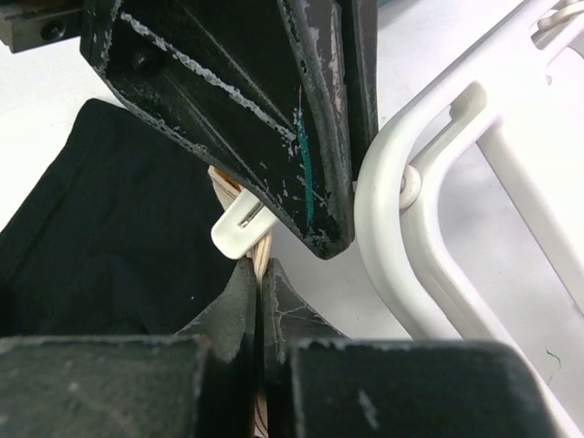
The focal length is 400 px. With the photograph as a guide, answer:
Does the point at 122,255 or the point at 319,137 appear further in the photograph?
the point at 122,255

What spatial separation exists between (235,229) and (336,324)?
111mm

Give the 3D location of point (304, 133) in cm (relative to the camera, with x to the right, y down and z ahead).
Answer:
(0.3, -2.0, 9.2)

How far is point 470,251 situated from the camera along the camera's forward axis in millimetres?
237

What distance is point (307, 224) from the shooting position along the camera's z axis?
0.355 ft

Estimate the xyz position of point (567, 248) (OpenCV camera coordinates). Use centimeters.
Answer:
(8.0, 0.9, 12.0)

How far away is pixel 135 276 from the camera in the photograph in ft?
0.687

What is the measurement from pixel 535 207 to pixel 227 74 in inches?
3.69

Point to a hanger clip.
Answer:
[235, 228]

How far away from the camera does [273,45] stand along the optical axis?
0.273ft

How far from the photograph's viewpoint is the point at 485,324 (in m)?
0.103

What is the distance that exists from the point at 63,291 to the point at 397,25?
270mm

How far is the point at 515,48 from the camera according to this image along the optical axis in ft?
0.368

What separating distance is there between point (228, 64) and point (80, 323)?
0.171 meters

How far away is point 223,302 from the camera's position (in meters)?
0.098

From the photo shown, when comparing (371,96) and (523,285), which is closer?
(371,96)

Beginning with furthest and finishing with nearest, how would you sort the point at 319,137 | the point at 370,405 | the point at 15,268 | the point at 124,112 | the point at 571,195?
1. the point at 124,112
2. the point at 15,268
3. the point at 571,195
4. the point at 319,137
5. the point at 370,405

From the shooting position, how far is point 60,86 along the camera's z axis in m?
0.241
